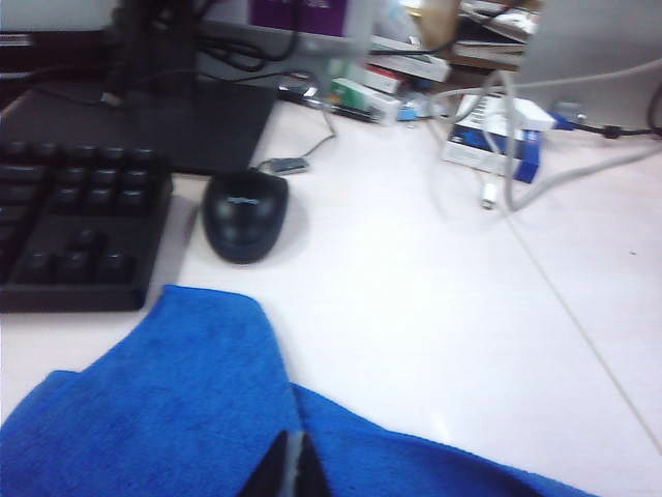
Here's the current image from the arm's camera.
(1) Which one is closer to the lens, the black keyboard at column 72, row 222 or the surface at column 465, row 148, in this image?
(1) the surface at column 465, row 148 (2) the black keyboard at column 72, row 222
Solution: 2
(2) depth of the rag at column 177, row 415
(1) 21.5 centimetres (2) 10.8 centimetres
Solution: 1
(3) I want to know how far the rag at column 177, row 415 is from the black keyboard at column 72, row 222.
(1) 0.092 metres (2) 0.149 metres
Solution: 2
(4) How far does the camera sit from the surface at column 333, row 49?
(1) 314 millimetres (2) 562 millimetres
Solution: 2
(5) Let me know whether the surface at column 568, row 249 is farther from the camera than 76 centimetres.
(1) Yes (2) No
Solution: 2
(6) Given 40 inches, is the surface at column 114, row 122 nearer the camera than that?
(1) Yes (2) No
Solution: 1
